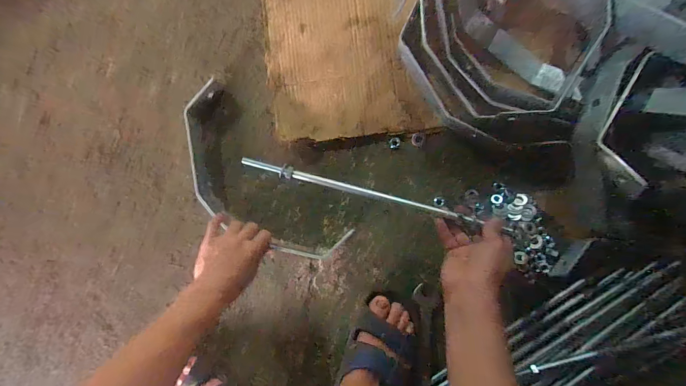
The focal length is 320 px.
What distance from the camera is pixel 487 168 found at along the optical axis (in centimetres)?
56.3

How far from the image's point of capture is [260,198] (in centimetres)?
60.9

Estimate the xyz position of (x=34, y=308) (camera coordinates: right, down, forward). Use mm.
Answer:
(-602, 225, 621)

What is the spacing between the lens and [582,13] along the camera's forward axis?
518mm

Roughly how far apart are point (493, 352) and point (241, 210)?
0.466m

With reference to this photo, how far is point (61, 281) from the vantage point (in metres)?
0.625

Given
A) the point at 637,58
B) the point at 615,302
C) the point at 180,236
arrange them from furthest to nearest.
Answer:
the point at 180,236 > the point at 615,302 > the point at 637,58

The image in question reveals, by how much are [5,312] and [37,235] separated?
16.0 cm

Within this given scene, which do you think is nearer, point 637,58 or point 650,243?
point 637,58

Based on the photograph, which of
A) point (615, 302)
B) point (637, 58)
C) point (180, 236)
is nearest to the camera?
point (637, 58)

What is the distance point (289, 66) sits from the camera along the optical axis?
61.2 cm

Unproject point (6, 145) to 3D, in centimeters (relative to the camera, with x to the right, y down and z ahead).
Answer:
(-67.6, -9.6, 63.9)

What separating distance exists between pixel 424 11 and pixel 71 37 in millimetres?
722

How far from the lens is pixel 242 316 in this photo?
1.924 feet

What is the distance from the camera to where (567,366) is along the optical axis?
0.496m

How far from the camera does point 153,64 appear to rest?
640 millimetres

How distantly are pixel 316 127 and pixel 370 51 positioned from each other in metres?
0.178

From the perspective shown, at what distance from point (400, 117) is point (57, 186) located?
27.18 inches

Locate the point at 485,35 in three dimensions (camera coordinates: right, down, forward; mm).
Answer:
(251, -278, 561)

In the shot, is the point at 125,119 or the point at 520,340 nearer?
the point at 520,340

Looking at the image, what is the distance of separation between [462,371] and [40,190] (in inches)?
32.28

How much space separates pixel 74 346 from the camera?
0.609 meters

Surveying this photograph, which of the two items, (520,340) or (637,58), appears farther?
(520,340)
